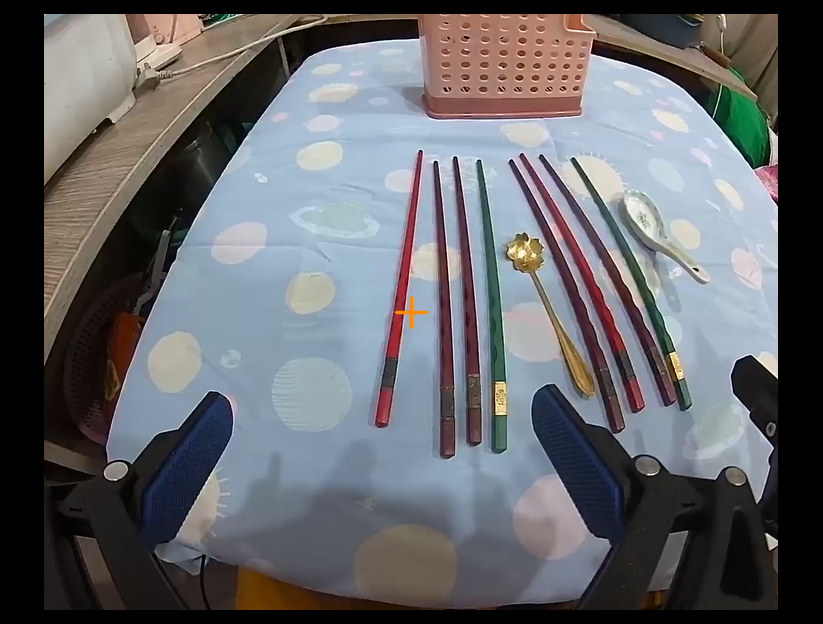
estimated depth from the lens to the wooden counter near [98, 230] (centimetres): 20.0
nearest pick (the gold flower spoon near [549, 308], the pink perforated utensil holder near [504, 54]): gold flower spoon
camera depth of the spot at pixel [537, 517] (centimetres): 16.7
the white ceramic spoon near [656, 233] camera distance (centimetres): 25.5
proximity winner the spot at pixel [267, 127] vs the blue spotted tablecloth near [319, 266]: blue spotted tablecloth near [319, 266]
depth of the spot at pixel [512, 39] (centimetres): 26.9
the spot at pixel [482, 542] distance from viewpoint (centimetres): 16.2
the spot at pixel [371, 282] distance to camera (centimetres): 24.5
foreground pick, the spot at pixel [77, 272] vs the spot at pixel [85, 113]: spot at pixel [77, 272]
